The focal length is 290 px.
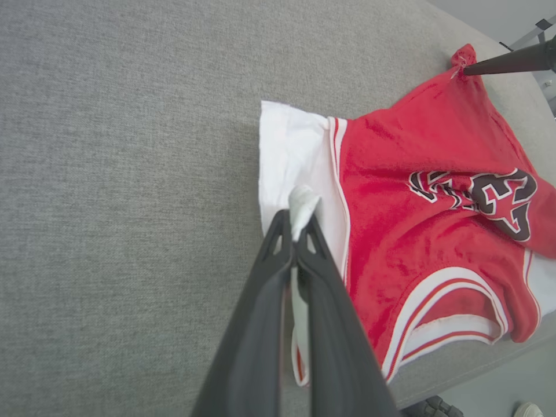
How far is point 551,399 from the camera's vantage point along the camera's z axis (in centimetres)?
84.8

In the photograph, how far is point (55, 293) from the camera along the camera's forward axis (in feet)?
0.428

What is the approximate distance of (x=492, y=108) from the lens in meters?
0.335

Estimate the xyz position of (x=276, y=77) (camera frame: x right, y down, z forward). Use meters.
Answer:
(-0.001, -0.097, 0.205)

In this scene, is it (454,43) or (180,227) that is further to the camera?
(454,43)

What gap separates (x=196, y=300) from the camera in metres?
0.155

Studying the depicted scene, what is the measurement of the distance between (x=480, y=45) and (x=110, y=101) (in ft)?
1.726

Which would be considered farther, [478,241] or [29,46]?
[478,241]

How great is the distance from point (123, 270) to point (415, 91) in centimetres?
28.2

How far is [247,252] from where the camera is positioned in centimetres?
17.1

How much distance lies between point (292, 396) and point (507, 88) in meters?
0.499

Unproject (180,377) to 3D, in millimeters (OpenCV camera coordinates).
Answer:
(-50, 88, 148)

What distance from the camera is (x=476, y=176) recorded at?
23.6 centimetres

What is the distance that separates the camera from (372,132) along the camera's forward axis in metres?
0.212

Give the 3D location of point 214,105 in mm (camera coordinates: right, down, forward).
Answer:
(-41, -66, 180)

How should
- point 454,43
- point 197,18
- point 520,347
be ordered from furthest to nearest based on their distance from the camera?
point 454,43 → point 520,347 → point 197,18

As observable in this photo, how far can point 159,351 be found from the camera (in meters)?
0.145

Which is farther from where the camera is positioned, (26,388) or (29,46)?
(29,46)

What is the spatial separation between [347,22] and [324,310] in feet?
0.943

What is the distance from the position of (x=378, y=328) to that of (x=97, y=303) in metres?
0.171

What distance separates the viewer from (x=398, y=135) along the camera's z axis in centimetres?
21.5

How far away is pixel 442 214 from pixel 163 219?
0.701 feet

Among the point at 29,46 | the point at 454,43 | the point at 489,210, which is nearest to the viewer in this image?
the point at 29,46
